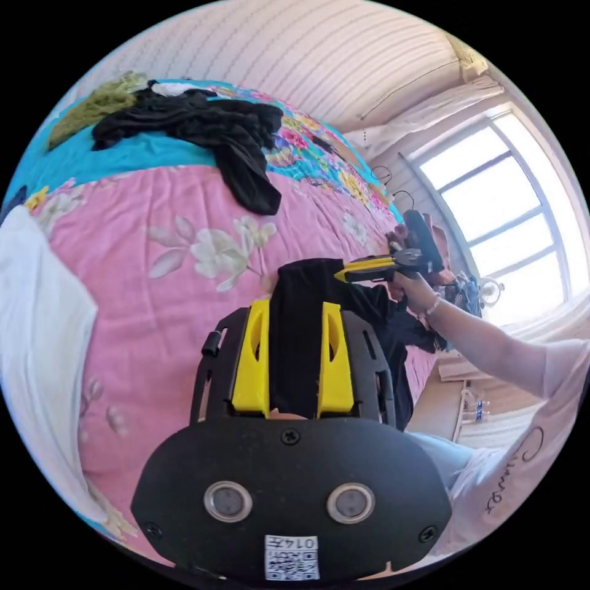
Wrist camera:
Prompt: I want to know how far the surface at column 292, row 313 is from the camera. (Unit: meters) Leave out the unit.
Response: 0.263

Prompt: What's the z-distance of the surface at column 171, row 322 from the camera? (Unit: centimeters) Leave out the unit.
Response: 16.5

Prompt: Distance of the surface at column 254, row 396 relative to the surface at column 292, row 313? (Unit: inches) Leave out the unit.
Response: 7.9

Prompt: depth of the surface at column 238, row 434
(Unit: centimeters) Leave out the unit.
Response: 4.5

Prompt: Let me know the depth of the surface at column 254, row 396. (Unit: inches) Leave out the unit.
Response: 2.5

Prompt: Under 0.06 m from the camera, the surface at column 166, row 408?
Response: no

